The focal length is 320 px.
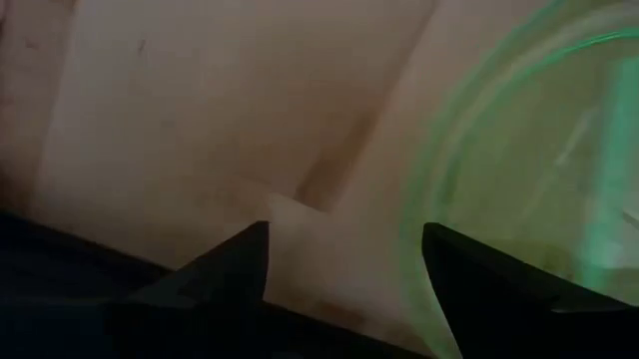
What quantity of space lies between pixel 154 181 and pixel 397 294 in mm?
121

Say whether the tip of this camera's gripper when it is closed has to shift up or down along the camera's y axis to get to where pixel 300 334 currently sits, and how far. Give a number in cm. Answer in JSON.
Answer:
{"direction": "down", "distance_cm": 5.2}

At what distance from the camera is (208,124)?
11.8cm

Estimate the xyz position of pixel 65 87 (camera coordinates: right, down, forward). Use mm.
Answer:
(-85, -32, 106)

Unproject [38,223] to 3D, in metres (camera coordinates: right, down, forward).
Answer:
(-0.106, 0.016, 0.120)

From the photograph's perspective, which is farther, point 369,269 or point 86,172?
point 369,269

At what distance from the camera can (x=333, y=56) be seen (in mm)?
118

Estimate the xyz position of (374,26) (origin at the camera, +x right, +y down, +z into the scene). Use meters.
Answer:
(0.019, -0.057, 0.117)

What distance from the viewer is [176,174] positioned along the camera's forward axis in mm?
123

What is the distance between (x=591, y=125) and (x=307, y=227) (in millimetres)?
135

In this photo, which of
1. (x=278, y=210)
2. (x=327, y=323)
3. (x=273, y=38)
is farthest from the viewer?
(x=327, y=323)

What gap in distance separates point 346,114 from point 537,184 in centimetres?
9.7

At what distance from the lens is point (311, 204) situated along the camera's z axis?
13.6cm

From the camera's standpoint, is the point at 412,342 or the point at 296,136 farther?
the point at 412,342

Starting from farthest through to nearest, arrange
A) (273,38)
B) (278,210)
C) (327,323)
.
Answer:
(327,323) → (278,210) → (273,38)

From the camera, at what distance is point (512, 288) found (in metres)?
0.065

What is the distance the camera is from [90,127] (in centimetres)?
11.2

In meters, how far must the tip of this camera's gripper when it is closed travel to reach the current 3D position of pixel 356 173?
0.034

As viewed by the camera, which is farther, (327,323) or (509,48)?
(327,323)

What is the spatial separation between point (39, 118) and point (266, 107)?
0.076m

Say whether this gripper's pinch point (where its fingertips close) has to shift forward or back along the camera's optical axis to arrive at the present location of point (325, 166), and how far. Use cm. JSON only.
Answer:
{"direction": "forward", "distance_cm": 2.2}

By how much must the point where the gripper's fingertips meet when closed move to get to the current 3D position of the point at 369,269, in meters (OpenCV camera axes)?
(0.013, 0.022, 0.043)

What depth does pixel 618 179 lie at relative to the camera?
15.4 centimetres

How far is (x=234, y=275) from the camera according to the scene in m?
0.073

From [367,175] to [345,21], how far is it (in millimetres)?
59

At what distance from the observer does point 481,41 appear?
0.411ft

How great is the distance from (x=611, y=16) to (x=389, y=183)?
110 millimetres
